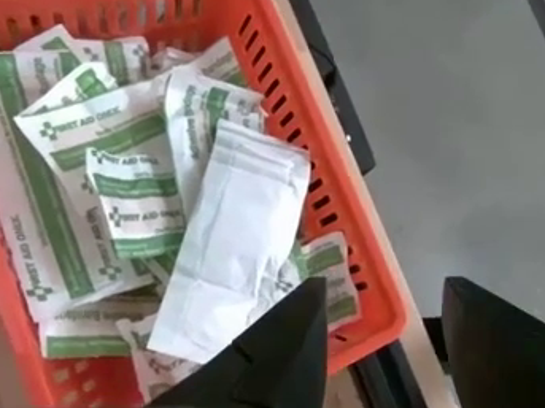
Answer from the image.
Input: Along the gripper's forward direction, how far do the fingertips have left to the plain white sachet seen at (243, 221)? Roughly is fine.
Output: About 6 cm.
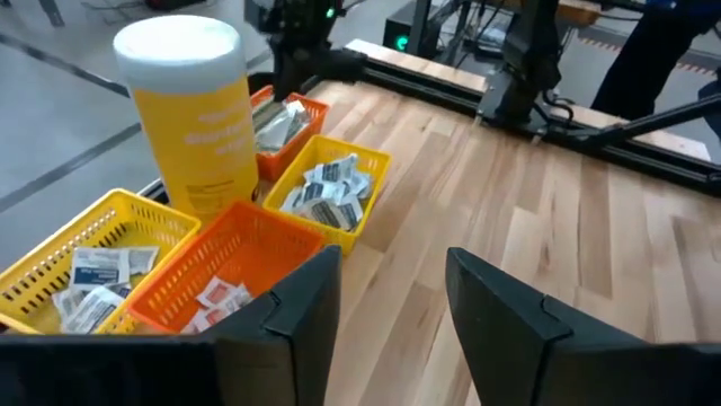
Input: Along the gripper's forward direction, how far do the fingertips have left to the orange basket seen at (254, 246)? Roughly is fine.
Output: About 29 cm.
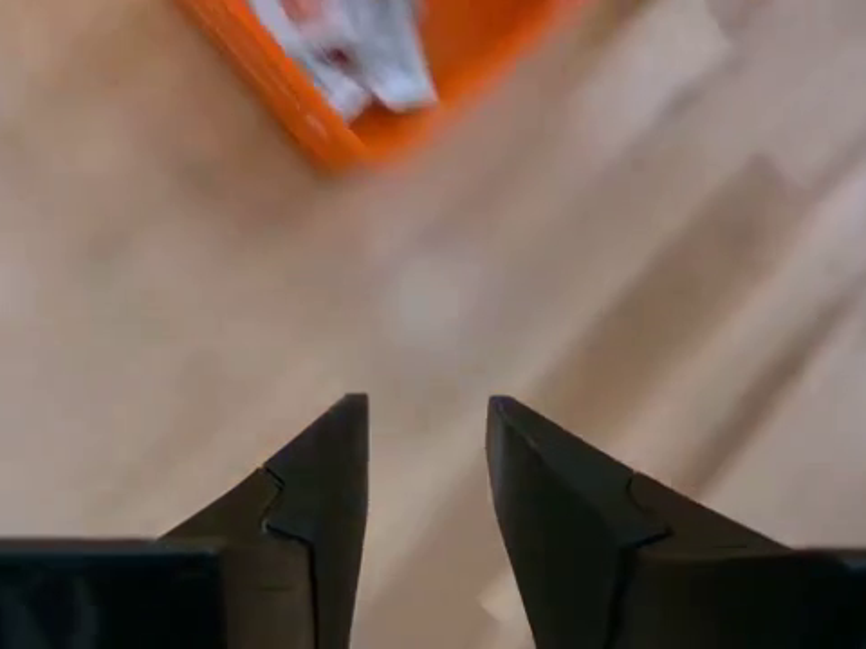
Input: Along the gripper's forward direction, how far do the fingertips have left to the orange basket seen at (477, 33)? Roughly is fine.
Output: About 15 cm.
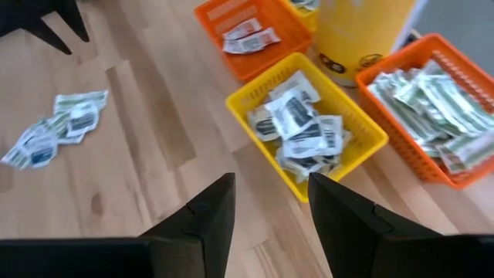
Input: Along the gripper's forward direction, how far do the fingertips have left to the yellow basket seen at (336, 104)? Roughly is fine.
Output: About 20 cm.
